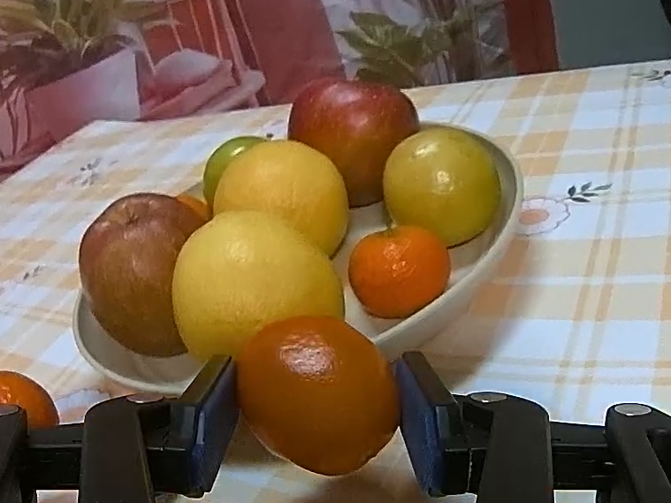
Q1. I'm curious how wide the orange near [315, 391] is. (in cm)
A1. 3.6 cm

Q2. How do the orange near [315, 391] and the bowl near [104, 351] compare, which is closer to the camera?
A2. The orange

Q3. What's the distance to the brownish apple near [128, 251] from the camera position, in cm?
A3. 24.0 cm

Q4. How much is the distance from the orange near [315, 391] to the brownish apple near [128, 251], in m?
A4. 0.133 m

